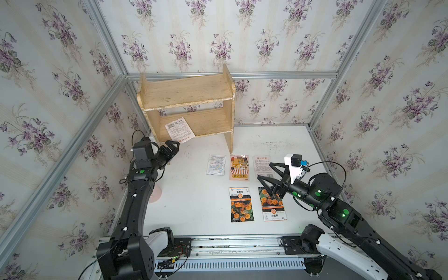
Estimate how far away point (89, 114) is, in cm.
72.5
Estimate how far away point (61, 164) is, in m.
0.57
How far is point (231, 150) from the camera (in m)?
1.05
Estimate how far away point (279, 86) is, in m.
1.06
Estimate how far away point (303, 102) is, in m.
1.14
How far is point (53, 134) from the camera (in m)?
0.57
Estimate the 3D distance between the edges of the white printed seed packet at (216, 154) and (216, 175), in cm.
13.5
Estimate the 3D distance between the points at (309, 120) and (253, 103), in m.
0.45
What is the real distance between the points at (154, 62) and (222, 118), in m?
0.47
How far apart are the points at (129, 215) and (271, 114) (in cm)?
103.9
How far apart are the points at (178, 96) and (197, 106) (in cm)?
40.3
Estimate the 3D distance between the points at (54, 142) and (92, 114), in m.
0.18
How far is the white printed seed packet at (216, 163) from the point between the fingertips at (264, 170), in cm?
44.3
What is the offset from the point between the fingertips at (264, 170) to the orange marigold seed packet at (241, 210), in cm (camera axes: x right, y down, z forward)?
-6.1, 23.5, 22.2
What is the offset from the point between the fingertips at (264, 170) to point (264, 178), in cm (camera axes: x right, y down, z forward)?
-1.3, 1.9, -5.5
